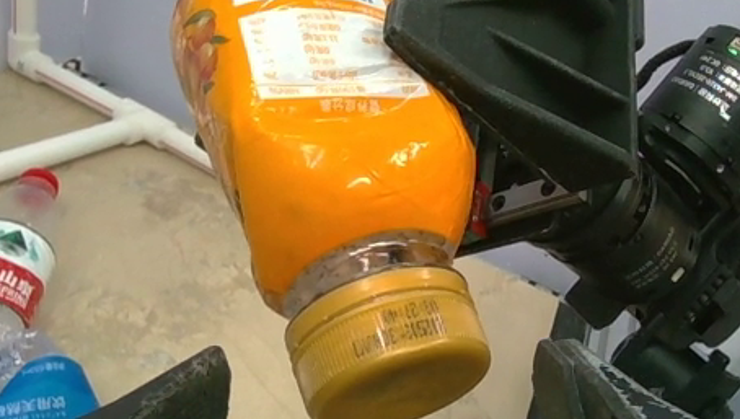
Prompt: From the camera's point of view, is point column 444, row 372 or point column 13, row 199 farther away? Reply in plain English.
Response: Between point column 13, row 199 and point column 444, row 372, the more distant from the lens is point column 13, row 199.

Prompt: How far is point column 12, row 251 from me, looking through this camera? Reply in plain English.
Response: Point column 12, row 251 has a depth from the camera of 52.1 centimeters.

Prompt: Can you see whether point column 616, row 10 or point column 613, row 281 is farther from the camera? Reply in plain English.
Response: As for point column 616, row 10 and point column 613, row 281, the farther away is point column 613, row 281.

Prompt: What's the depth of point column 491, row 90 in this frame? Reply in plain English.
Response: Point column 491, row 90 has a depth from the camera of 17.0 centimeters.

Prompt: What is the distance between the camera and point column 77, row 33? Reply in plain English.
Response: The range from the camera to point column 77, row 33 is 95.7 centimeters.

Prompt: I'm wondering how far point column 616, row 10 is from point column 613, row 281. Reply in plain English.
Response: In the real scene, point column 613, row 281 and point column 616, row 10 are separated by 12.9 centimeters, point to point.

